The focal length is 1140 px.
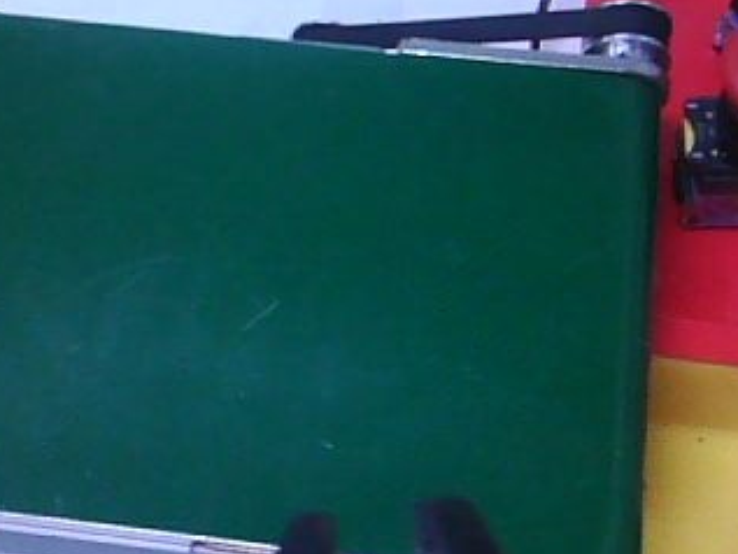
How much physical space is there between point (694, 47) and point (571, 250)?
0.14m

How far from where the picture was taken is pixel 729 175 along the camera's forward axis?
1.165 feet

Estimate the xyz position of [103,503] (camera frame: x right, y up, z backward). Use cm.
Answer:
(-6.6, -5.7, -28.7)

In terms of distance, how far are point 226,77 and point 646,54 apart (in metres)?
0.12

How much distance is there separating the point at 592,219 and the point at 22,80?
0.557ft

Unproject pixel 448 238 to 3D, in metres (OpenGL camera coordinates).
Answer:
(0.022, 0.011, -0.314)

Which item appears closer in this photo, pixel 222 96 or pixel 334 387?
pixel 334 387

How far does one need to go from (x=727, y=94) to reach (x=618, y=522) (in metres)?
0.13

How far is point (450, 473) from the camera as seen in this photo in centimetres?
28.8

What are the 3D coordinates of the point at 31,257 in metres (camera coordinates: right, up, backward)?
(-0.092, 0.005, -0.315)

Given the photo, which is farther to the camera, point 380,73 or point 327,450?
point 380,73

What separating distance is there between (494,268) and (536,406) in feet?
0.13

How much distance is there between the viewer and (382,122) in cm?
32.9

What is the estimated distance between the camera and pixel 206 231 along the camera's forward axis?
1.039 ft

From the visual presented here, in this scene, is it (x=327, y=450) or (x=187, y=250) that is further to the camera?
(x=187, y=250)

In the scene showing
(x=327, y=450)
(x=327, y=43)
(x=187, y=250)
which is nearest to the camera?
(x=327, y=450)

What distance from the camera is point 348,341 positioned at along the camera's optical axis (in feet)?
0.99

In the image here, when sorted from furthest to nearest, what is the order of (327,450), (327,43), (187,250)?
(327,43)
(187,250)
(327,450)

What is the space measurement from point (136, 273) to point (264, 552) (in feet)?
0.28

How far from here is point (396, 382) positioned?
298 millimetres

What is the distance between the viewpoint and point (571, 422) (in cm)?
29.2

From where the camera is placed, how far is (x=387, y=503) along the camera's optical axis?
0.935 ft

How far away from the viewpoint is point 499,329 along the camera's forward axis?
0.30m
